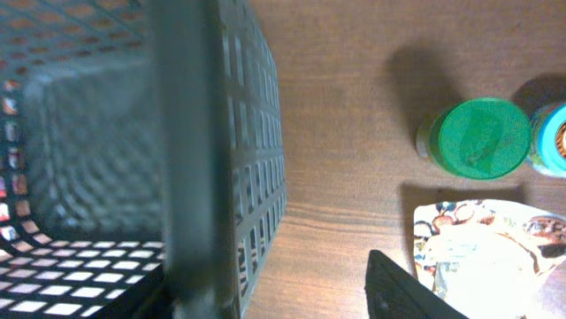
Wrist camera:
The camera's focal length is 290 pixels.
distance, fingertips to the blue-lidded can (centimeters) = 29.5
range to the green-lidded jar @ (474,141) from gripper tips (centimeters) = 20.9
